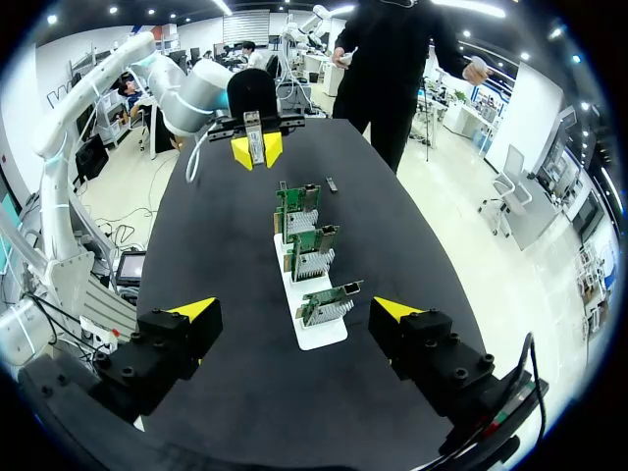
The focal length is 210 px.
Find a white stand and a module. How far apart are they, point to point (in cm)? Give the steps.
White stand: at (312, 338), depth ≈ 29.5 cm
Module: at (295, 216), depth ≈ 32.1 cm
Difference in the image plane ≈ 19.3 cm
Depth difference = 32.1 − 29.5 = 2.6 cm
Straight-line distance = √(difference in the image plane² + depth difference²) = √(19.3² + 2.6²) = 19.5 cm
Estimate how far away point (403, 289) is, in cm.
35.0
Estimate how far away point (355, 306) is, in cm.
33.1
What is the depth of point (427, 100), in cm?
202.5
